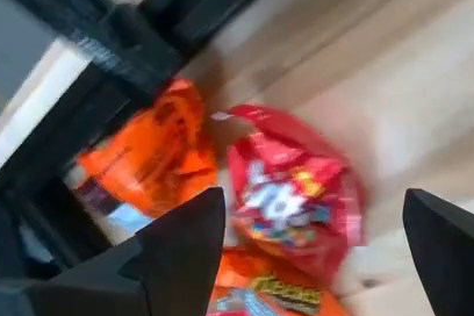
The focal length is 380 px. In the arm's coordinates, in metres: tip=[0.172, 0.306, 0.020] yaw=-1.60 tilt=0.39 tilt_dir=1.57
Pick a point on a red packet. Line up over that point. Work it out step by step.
Red packet: pixel (294, 198)
Going straight down, the gripper lands at: (322, 202)
Gap right in the image ≈ -0.007 m
Gap up in the image ≈ 0.002 m
Image right, in the arm's axes = (cos(yaw), sin(yaw)) = (cos(-1.60), sin(-1.60)) = (-0.029, -1.000)
Image up, in the arm's axes = (-sin(yaw), cos(yaw)) = (1.000, -0.029)
Move = gap right × image right + gap up × image up = -0.007 × (-0.029, -1.000) + 0.002 × (1.000, -0.029) = (0.002, 0.007) m
Target = tip + move = (0.172, 0.306) + (0.002, 0.007) = (0.174, 0.313) m
Length of the move = √(0.002² + 0.007²) = 0.007 m
Lined up already (within 0.02 m)? 0.007 < 0.02, so yes
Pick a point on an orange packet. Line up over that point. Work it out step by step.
Orange packet: pixel (149, 163)
Going straight down, the gripper lands at: (322, 202)
Gap right in the image ≈ -0.056 m
Gap up in the image ≈ 0.007 m
Image right, in the arm's axes = (cos(yaw), sin(yaw)) = (cos(-1.60), sin(-1.60)) = (-0.029, -1.000)
Image up, in the arm's axes = (-sin(yaw), cos(yaw)) = (1.000, -0.029)
Move = gap right × image right + gap up × image up = -0.056 × (-0.029, -1.000) + 0.007 × (1.000, -0.029) = (0.009, 0.056) m
Target = tip + move = (0.172, 0.306) + (0.009, 0.056) = (0.181, 0.362) m
Length of the move = √(0.009² + 0.056²) = 0.057 m
Lined up already (within 0.02 m)? 0.057 ≥ 0.02, so no
